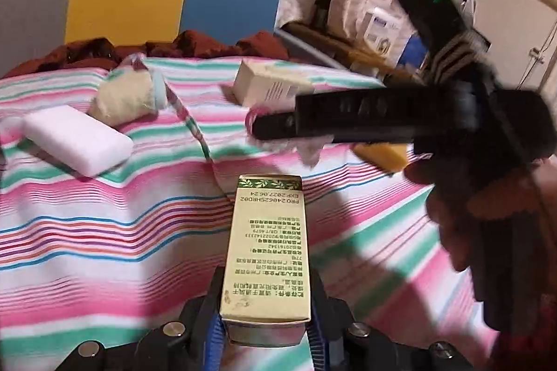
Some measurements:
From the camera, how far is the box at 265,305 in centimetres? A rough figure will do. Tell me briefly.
Estimated at 9 cm.
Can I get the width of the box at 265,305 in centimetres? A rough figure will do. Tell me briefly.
About 3 cm across.
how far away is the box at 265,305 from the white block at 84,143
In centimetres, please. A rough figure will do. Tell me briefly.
Close to 18 cm.
